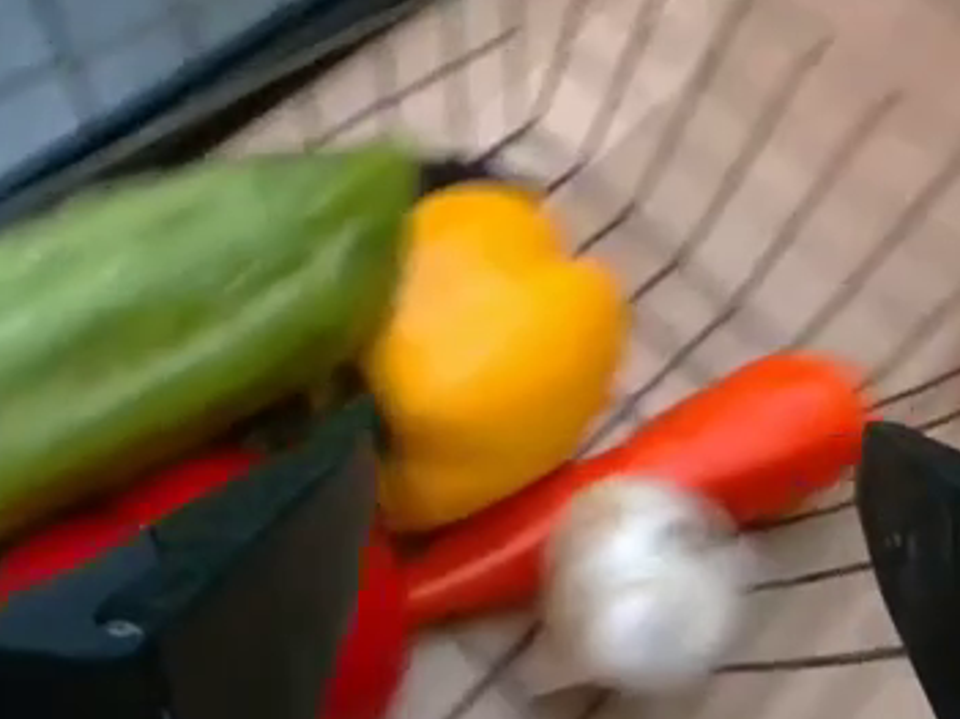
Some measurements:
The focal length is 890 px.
1. Tell me how to nudge the arm so it's aiming right at the garlic bulb. I need it in meters.
0.012m right and 0.069m down in the tool frame.
2. Along the gripper's forward direction, how far do the fingertips have left to the carrot? I need it in meters.
0.114m from the fingertips.
3. Can you confirm the carrot lies to the right of the end effector?
yes
4. How big is the sideways gap from the hand to the pepper, and which way? I need it in meters.
Probably 0.022m left.
5. gap between jaw tips and the cucumber? I need it in meters.
About 0.103m.
